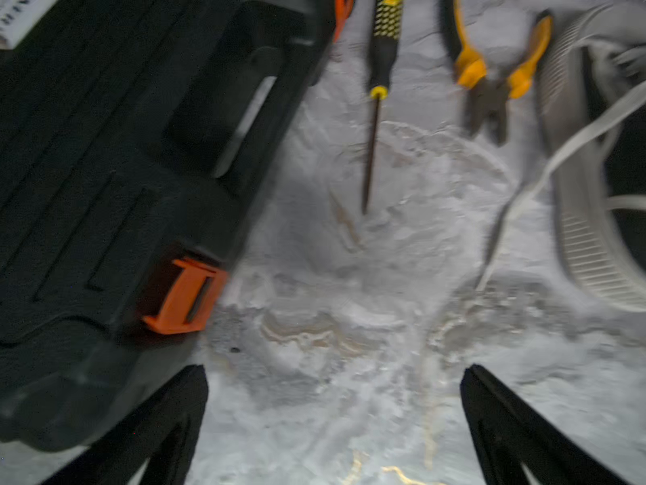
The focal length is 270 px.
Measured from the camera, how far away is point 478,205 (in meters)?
0.217

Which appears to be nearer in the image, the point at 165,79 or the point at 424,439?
the point at 165,79

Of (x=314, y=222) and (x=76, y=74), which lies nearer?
(x=76, y=74)

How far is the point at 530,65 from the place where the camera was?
0.734ft

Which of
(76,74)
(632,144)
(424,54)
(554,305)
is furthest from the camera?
(424,54)

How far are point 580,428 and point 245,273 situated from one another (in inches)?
10.22

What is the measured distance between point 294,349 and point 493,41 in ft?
1.049

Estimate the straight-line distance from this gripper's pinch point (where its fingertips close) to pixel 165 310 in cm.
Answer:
8.3

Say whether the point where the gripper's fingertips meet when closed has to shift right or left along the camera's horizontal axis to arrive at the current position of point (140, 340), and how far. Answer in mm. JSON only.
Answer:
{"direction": "left", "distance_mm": 85}

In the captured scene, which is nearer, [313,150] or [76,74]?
[76,74]

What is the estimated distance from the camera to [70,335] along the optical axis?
11.3 cm

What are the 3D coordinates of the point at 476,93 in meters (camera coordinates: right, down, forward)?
(0.131, -0.119, 0.219)

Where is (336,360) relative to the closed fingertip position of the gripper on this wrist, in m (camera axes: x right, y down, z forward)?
(0.005, 0.030, 0.095)

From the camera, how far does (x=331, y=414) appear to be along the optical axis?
0.610 feet

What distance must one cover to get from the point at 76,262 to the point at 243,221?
73mm

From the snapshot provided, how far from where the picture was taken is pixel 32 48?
138mm

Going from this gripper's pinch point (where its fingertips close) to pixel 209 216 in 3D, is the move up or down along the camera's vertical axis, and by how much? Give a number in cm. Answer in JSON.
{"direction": "up", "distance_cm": 5.9}

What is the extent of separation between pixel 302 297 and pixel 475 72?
22.8 cm

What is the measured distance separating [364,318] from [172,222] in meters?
0.136

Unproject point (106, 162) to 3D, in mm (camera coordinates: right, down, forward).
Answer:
(-97, -34, 125)

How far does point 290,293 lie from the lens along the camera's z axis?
199 millimetres

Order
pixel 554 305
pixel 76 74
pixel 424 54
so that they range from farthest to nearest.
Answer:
pixel 424 54 > pixel 554 305 > pixel 76 74

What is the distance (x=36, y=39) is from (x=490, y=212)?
0.992ft

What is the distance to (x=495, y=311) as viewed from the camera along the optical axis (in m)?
0.202

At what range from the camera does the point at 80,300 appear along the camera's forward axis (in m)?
0.115

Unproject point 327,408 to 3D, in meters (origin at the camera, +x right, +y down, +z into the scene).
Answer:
(0.004, 0.104, 0.187)

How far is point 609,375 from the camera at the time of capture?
19.6 centimetres
